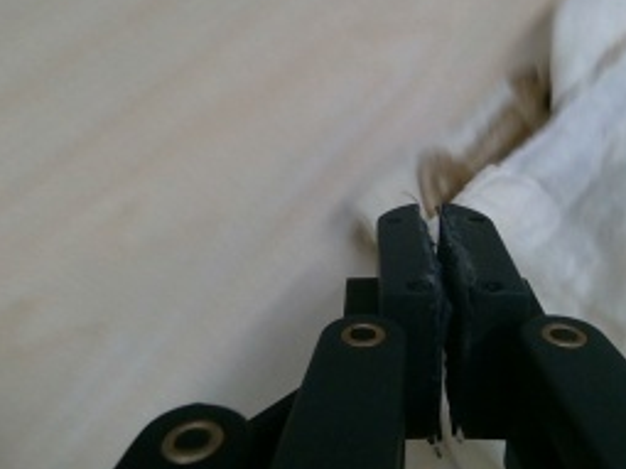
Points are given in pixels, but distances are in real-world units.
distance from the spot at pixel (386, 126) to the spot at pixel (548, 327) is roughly 10.8 centimeters
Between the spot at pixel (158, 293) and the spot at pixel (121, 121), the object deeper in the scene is the spot at pixel (121, 121).
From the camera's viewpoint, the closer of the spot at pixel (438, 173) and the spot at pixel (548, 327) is the spot at pixel (548, 327).
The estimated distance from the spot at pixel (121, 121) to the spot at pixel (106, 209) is 3.2 centimeters.
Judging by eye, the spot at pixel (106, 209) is 16.6 centimeters from the camera.
